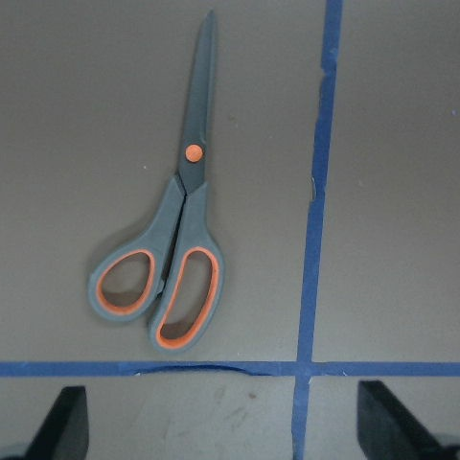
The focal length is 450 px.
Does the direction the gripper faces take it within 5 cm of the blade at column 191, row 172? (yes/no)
No.
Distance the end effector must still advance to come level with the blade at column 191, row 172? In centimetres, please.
11.3 cm.
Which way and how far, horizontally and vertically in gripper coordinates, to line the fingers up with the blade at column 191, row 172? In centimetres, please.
1.0 cm to the left; 8.1 cm up.
